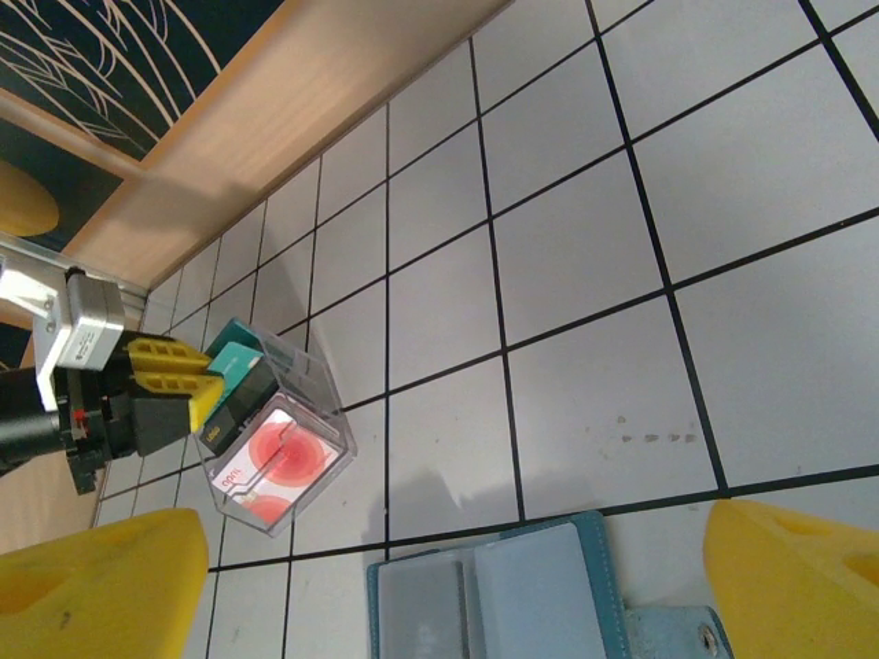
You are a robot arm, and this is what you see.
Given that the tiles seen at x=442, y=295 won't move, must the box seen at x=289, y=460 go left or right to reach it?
right
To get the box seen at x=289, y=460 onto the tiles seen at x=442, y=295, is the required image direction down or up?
up
